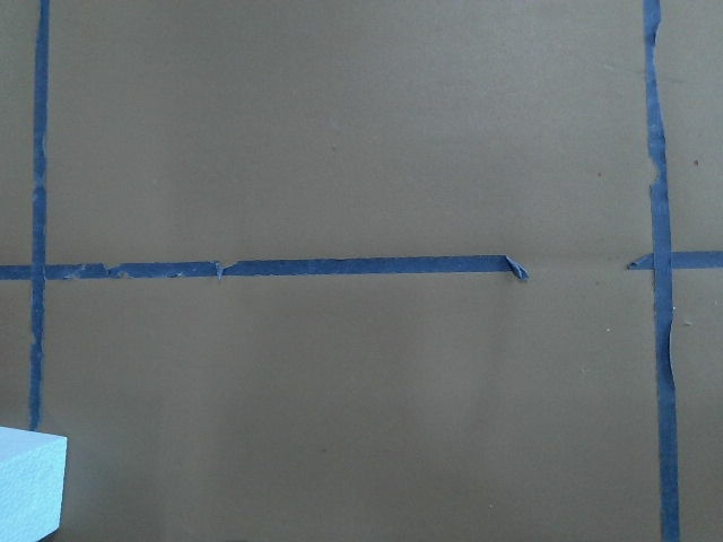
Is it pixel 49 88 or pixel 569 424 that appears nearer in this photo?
pixel 569 424

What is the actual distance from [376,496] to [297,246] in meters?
0.160

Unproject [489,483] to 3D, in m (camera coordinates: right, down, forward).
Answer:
(0.075, 0.127, 0.308)

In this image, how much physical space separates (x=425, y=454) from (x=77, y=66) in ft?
1.122

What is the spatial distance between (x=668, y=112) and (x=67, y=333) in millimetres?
400

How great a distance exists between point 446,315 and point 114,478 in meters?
0.236

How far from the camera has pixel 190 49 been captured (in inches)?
13.56

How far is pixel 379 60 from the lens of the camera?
1.080 feet

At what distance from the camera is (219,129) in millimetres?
339

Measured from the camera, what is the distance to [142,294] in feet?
1.113

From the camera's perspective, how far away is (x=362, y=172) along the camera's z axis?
327 millimetres

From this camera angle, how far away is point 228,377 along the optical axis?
1.082 feet

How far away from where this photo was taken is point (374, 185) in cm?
32.5

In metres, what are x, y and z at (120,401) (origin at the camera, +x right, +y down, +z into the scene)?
(-0.157, 0.085, 0.337)

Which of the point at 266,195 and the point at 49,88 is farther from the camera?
the point at 49,88

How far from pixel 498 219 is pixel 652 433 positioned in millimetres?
151

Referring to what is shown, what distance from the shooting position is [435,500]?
31.1 centimetres

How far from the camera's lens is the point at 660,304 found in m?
0.302

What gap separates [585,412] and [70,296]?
332mm

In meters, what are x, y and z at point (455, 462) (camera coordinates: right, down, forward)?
(0.055, 0.115, 0.311)
